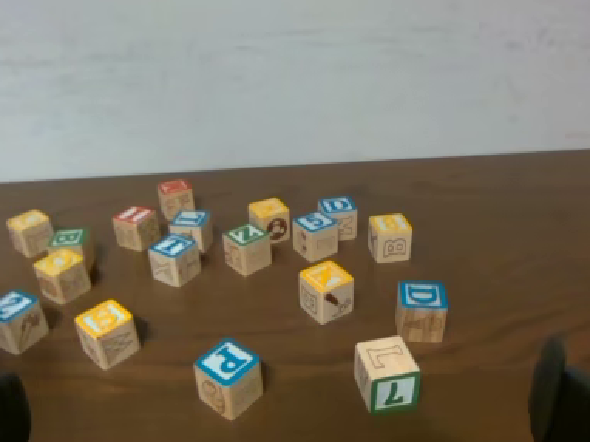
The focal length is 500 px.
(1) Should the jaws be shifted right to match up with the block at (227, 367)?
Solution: Nope.
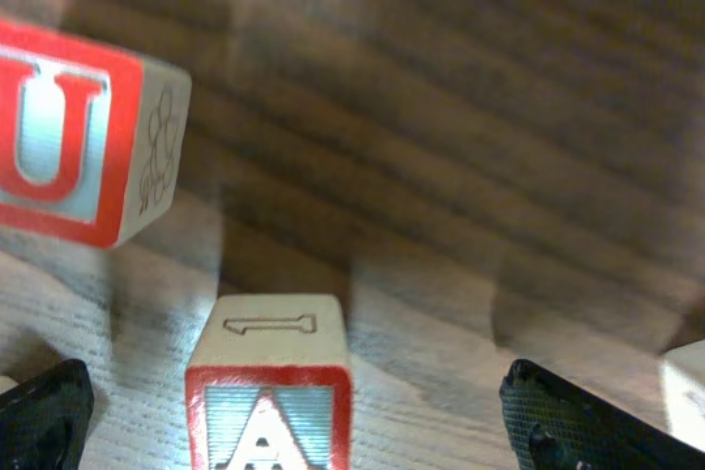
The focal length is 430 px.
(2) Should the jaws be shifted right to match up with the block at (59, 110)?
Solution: Nope.
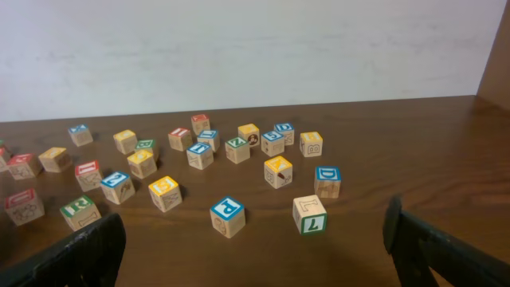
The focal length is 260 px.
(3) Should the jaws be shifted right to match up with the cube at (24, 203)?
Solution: Nope.
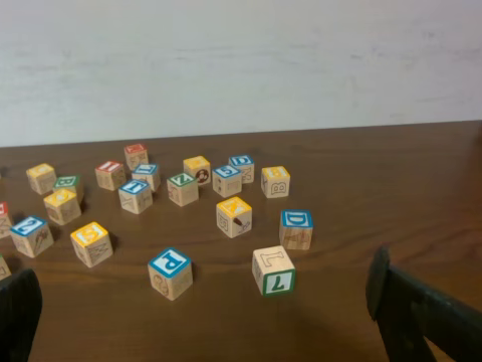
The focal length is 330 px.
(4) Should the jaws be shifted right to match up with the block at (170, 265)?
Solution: Nope.
